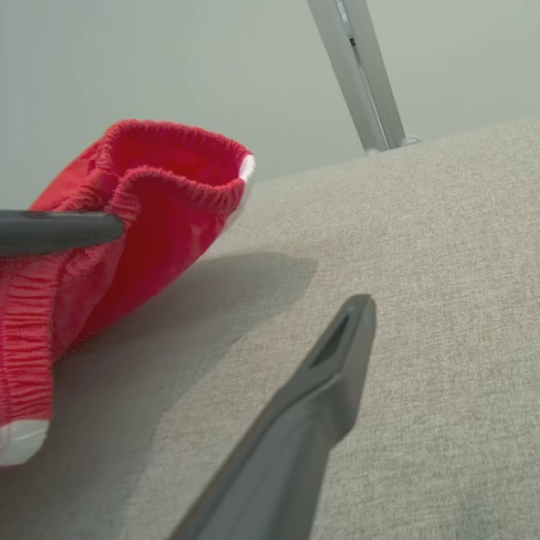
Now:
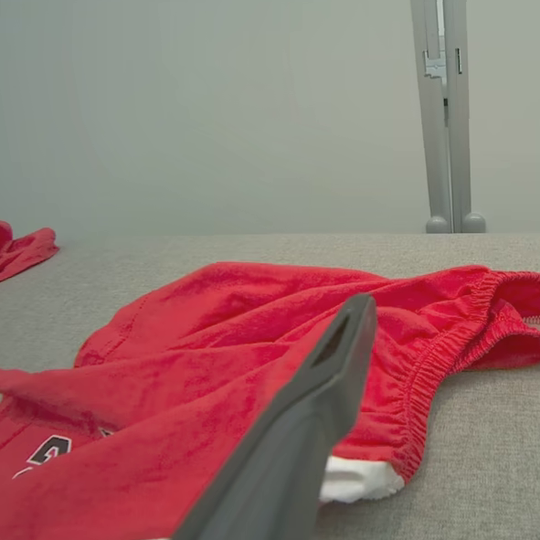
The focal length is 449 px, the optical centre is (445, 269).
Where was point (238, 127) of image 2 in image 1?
[134, 102]
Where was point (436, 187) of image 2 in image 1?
[361, 118]
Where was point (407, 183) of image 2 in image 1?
[329, 121]
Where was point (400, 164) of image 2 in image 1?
[316, 101]
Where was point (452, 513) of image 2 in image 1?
[383, 416]
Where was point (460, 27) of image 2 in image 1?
out of view
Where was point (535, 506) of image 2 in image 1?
[471, 389]
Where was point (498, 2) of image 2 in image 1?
out of view
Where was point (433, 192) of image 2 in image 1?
[359, 124]
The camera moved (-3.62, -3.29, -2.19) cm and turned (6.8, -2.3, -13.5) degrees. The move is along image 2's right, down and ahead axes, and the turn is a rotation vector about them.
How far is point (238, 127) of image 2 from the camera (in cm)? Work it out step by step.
Match in image 1: (134, 102)
Lens distortion: too large to triangulate
Depth ≈ 69.5 cm
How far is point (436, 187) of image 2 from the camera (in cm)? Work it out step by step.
Match in image 1: (361, 118)
Lens distortion: small
With the camera's turn undone = (361, 118) rotated by (-6.8, 2.3, 13.5) degrees = (412, 163)
Disparity in x = 412 - 436 = -24 px
Pixels from centre = 412 - 445 = -33 px
Depth = (focal length * move right - pixels from centre * move ahead) / disparity = (449 * (-3.62) - (-33) * (-2.19)) / (-24) = (-1625.38 - 72.27) / (-24) = -1697.65 / (-24) = 70.7 cm
